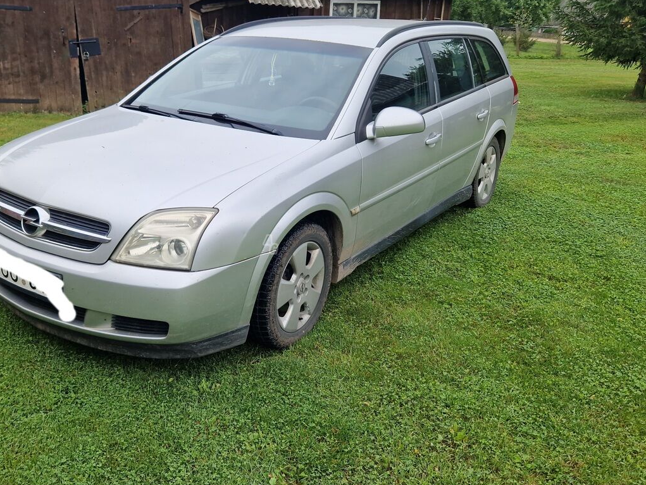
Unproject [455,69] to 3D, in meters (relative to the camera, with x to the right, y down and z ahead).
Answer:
(1.05, -1.37, 4.98)

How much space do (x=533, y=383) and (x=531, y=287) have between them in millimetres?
1257

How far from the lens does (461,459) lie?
2709 mm

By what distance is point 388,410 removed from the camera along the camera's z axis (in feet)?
9.72

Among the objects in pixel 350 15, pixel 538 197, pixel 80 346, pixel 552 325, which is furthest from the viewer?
pixel 350 15

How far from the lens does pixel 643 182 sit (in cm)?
740

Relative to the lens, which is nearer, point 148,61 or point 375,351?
point 375,351

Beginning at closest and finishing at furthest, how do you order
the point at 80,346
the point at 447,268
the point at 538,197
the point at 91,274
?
the point at 91,274
the point at 80,346
the point at 447,268
the point at 538,197

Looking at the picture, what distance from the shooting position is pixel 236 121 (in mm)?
3615

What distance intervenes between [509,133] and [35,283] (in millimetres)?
4764

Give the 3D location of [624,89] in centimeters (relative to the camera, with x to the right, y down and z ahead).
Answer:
(790, -403, 1688)

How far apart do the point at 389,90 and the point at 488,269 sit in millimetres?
1570

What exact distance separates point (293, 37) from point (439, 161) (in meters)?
1.40

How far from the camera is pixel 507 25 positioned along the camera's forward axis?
114 feet

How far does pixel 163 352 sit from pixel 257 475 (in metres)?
0.75

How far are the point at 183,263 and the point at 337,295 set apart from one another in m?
1.54

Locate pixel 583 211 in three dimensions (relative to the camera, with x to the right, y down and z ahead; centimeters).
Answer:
(252, -30, 618)

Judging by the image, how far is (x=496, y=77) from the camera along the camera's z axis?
5.75m

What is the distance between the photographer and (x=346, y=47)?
4.03m

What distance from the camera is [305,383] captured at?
3103mm

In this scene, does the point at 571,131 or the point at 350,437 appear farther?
the point at 571,131

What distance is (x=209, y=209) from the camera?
109 inches
